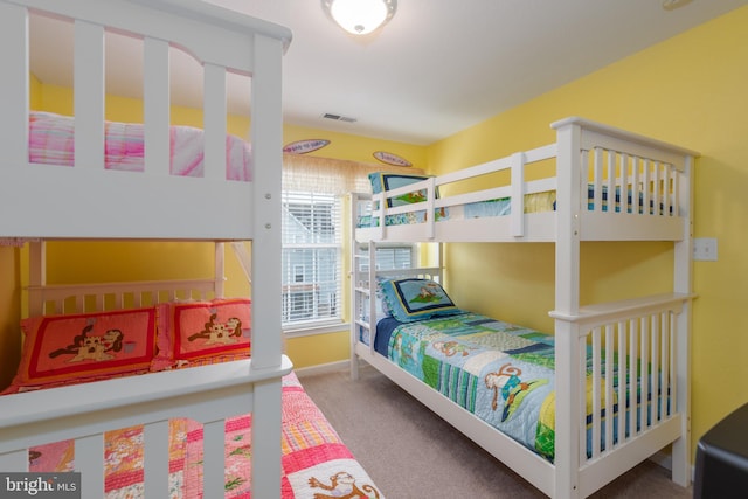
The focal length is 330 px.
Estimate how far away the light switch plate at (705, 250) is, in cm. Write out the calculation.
Edge pixels: (693, 249), (717, 249)
Real size: about 13.1 cm
Size in the image = 717 - 693 = 24 px
Distance from the camera = focal length * real size / size in the image = 330 * 13.1 / 24 = 180.1 cm
